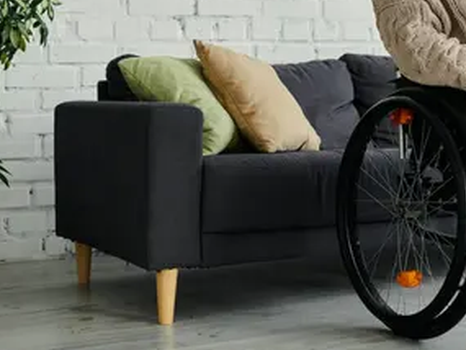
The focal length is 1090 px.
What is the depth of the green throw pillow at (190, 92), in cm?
299.6
